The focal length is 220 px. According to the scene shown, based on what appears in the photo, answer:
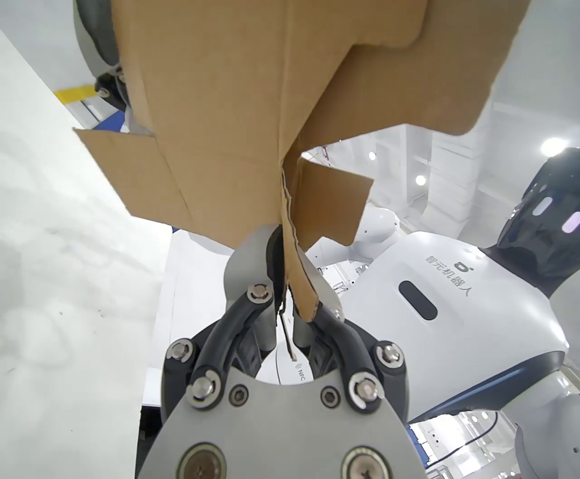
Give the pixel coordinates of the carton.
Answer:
(218,113)

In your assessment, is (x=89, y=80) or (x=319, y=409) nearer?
(x=319, y=409)

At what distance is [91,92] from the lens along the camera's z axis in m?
1.77

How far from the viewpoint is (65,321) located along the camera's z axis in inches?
9.67

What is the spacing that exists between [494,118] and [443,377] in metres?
5.85

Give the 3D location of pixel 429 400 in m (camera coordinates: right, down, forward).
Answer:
(0.205, 0.215, 0.283)

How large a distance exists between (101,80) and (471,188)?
6.22 metres

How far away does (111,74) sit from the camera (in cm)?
14.6

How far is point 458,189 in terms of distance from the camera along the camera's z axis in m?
4.53

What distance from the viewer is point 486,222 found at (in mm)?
4572

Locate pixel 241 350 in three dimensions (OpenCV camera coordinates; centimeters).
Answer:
(-1.5, 3.8, 7.8)

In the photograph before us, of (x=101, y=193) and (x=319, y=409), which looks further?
(x=101, y=193)

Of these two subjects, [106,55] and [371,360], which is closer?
[371,360]

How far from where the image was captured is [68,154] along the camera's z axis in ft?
1.21

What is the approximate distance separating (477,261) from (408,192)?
5.71m

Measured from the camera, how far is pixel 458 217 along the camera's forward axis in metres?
4.76

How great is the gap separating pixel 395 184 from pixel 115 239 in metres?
6.09

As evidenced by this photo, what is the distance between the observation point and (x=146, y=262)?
17.31 inches
